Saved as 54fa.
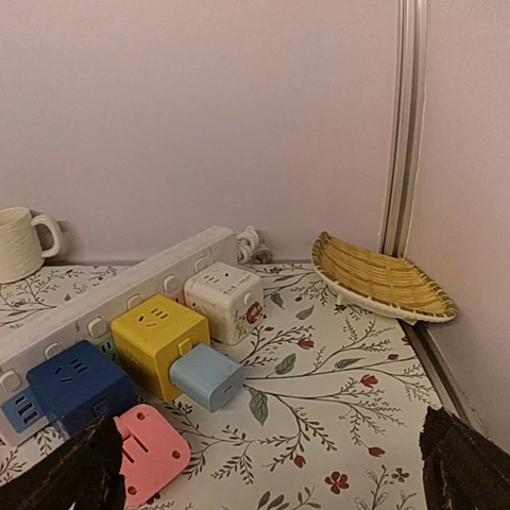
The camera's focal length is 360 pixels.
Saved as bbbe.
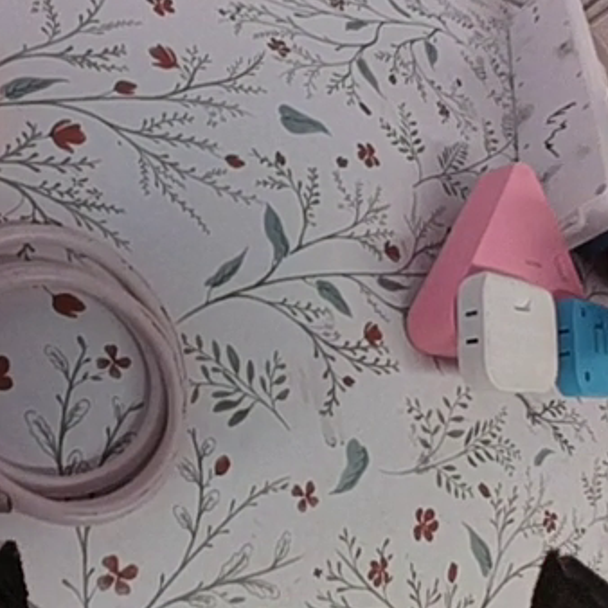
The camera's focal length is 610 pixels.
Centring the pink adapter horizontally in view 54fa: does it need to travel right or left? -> right
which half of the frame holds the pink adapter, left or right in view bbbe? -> right
